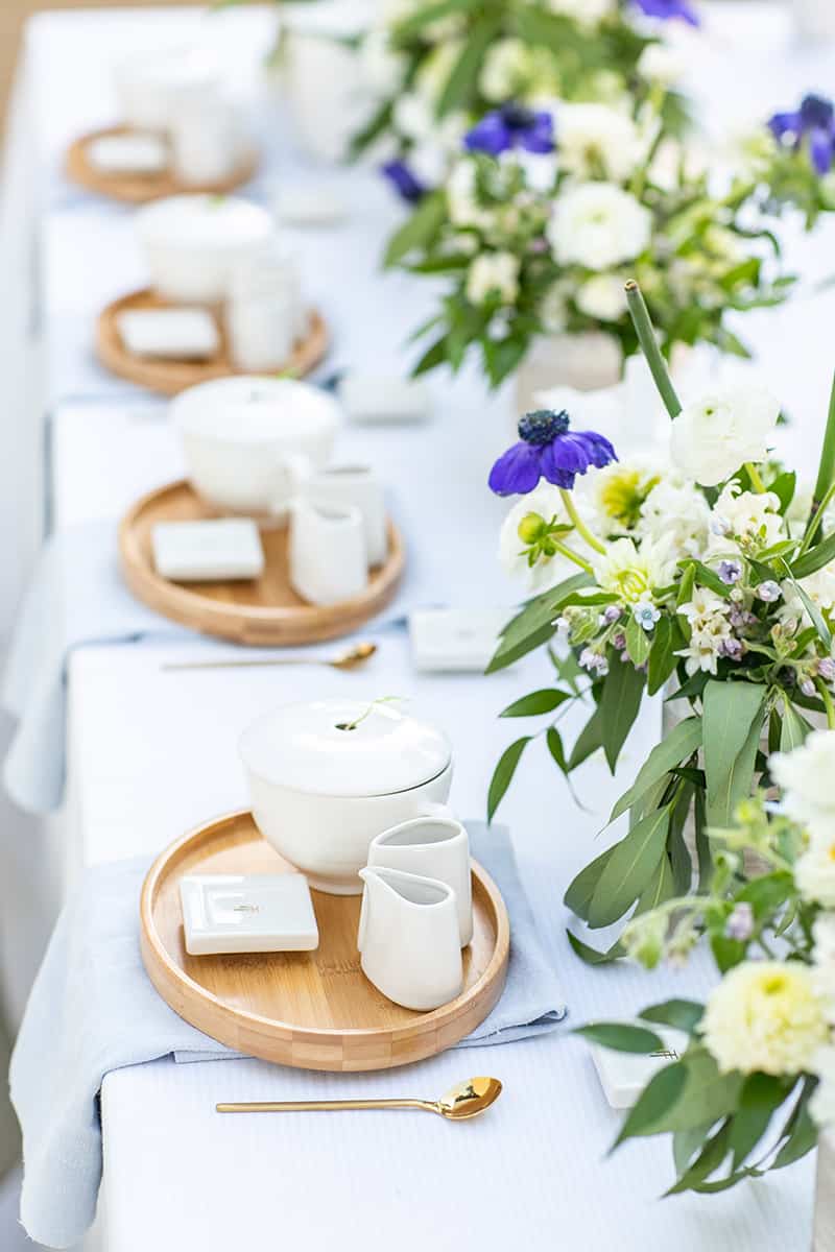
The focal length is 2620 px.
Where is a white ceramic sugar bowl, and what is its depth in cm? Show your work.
Location: (339, 783)
Endpoints: (255, 815), (447, 740)
Apparent span = √((447 - 255)² + (815 - 740)²) = 206 px
Physical span ≈ 13.9 cm
Depth = focal length × physical span / apparent span = 2620 × 13.9 / 206 = 176.8 cm
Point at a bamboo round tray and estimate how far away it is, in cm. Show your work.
Location: (306, 981)
Endpoints: (140, 922), (483, 1018)
Apparent span = √((483 - 140)² + (1018 - 922)²) = 356 px
Physical span ≈ 23.4 cm
Depth = focal length × physical span / apparent span = 2620 × 23.4 / 356 = 172.2 cm
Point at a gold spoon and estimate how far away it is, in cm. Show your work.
Location: (446, 1106)
Endpoints: (218, 1110), (501, 1093)
Apparent span = √((501 - 218)² + (1110 - 1093)²) = 284 px
Physical span ≈ 18.2 cm
Depth = focal length × physical span / apparent span = 2620 × 18.2 / 284 = 167.9 cm
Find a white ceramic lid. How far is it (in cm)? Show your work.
Location: (344, 750)
Endpoints: (239, 745), (450, 752)
Apparent span = √((450 - 239)² + (752 - 745)²) = 211 px
Physical span ≈ 14.2 cm
Depth = focal length × physical span / apparent span = 2620 × 14.2 / 211 = 176.3 cm
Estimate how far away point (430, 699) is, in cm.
214.8
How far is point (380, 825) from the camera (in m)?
1.750
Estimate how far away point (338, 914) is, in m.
1.808
